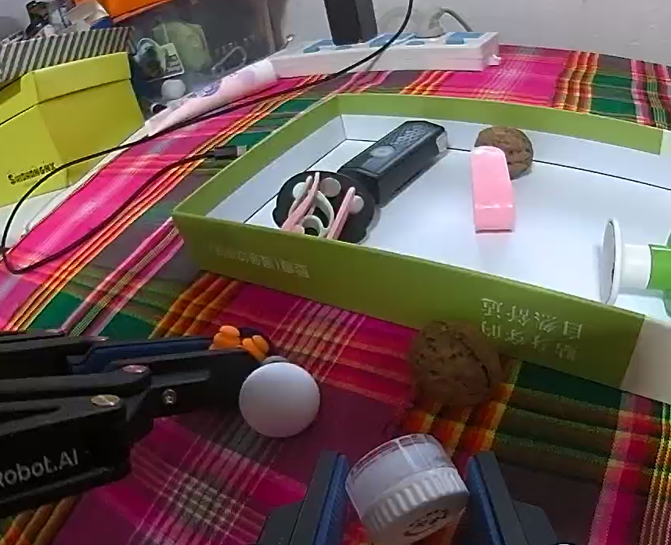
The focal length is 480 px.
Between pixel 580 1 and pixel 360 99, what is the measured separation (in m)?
0.379

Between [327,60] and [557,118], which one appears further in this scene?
[327,60]

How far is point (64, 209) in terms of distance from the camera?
386 millimetres

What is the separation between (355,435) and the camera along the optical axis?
146 millimetres

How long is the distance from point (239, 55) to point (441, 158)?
1.532ft

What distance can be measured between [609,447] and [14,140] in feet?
1.801

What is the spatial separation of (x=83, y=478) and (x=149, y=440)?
0.088 m

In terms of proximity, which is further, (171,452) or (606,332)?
(171,452)

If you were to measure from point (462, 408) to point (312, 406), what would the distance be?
47mm

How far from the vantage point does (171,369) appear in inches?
5.54

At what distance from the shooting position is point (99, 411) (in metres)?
0.095

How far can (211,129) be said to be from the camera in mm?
424

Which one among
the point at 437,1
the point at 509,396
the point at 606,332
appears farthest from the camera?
the point at 437,1

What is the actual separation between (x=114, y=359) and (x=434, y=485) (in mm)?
111

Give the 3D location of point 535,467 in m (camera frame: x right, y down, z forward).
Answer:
(0.057, 0.056, 0.122)

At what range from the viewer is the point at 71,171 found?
1.423 feet

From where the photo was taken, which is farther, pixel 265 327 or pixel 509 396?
pixel 265 327

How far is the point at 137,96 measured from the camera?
625 millimetres

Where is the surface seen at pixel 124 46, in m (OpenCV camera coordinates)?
(-0.263, -0.283, 0.507)

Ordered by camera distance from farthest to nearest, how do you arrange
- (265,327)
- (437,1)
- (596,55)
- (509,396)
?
(437,1) > (596,55) > (265,327) > (509,396)

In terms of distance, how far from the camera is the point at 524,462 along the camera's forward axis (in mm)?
124

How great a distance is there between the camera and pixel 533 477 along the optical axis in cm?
12.0

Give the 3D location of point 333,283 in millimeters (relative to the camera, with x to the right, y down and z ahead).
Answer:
(-1, 4, 183)
